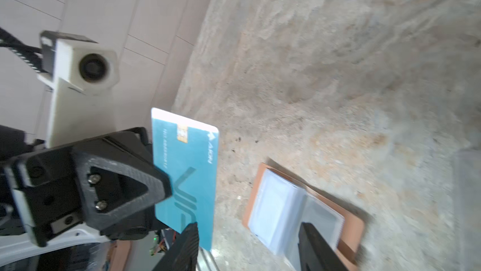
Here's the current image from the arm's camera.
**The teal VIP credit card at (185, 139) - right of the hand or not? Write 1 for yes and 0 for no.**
0

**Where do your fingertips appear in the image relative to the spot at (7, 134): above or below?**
below

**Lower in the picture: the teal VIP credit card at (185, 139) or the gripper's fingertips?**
the gripper's fingertips

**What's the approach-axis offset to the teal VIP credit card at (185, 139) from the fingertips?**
around 3.8 cm

